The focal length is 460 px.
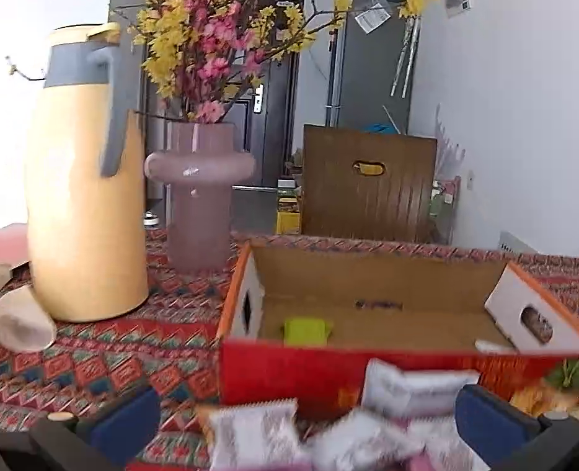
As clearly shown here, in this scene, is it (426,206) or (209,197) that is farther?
(426,206)

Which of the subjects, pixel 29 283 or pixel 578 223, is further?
pixel 578 223

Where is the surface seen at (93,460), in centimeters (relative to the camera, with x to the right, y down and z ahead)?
(-3.6, 4.0, 7.2)

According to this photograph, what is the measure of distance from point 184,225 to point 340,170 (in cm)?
79.4

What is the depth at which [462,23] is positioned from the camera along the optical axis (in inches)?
84.38

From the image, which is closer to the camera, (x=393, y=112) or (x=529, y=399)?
(x=529, y=399)

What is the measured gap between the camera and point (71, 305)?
446mm

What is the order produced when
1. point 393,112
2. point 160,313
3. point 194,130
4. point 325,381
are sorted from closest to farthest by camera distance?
1. point 325,381
2. point 160,313
3. point 194,130
4. point 393,112

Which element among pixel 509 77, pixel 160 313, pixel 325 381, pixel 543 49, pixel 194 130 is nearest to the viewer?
pixel 325 381

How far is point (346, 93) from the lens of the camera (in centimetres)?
309.5

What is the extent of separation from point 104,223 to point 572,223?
130.7 centimetres

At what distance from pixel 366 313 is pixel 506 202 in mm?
1393

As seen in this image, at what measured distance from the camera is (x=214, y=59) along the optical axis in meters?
0.491

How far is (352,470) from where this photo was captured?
0.257m

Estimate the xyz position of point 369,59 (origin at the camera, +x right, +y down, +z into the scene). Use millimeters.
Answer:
(540, -1218, 3008)

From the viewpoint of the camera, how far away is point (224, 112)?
0.540 meters

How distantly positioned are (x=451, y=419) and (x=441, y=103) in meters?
2.474

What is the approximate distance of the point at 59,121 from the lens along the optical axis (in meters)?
0.406

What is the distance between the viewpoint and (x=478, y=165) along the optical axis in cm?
194.3

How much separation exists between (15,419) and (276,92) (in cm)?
474.0

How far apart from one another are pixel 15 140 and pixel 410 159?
2447mm

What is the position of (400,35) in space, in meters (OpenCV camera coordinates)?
(0.751, -1.397, 2.941)

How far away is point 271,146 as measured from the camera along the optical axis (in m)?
4.736
